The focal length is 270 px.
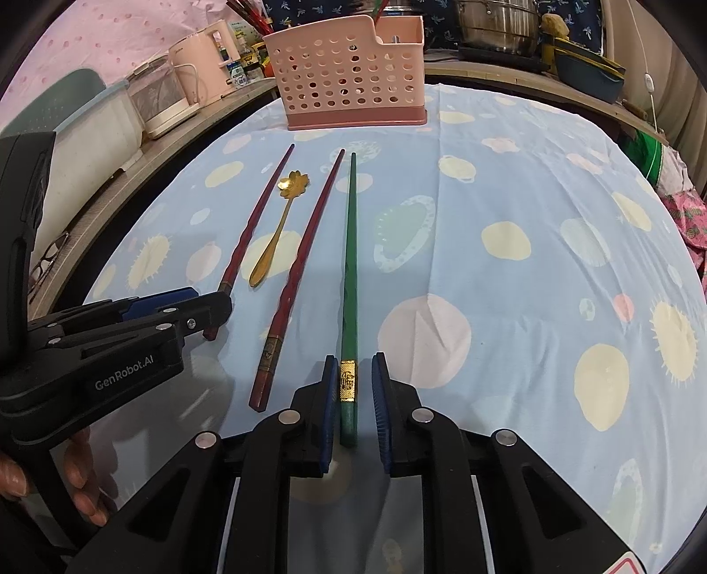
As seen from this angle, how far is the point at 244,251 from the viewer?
0.19 meters

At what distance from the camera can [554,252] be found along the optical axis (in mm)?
141

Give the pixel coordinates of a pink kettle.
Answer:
[207,66]

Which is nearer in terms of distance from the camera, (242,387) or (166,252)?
(242,387)

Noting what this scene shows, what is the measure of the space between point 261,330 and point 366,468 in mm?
92

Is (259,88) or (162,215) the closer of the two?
(162,215)

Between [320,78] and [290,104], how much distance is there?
0.196ft

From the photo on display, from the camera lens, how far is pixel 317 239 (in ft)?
0.59

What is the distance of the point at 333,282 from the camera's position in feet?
0.52

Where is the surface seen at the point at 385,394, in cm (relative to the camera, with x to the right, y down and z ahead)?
(1.0, 3.4, 9.0)

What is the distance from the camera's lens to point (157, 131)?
1.363ft

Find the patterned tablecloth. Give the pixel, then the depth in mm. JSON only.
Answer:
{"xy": [530, 274], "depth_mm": 136}

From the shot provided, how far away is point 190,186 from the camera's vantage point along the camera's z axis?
28.0 centimetres

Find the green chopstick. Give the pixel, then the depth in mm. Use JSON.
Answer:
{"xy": [349, 282], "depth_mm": 152}

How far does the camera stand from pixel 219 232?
0.21m

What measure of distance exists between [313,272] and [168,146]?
15.74 inches

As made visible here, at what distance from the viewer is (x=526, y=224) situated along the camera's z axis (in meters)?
0.16

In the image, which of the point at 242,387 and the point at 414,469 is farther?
the point at 242,387

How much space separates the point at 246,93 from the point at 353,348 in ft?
2.01

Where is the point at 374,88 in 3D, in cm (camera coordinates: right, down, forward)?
(2.1, -24.0, 24.8)
